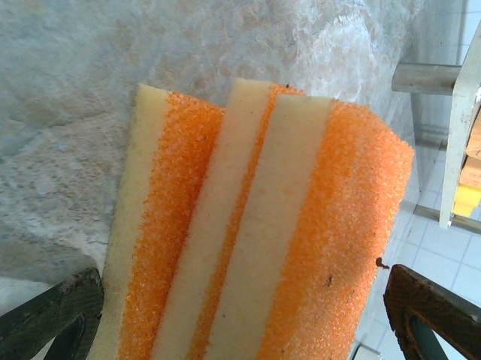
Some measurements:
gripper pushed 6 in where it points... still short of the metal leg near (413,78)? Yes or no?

Yes.

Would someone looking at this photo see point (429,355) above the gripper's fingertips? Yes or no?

No.

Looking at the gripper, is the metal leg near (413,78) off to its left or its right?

The metal leg near (413,78)? right.

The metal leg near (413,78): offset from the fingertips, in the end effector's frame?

You'd move 6.0 in right, 1.4 in up and 7.9 in forward.

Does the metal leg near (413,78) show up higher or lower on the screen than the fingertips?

In the image, the metal leg near (413,78) appears higher than the fingertips.

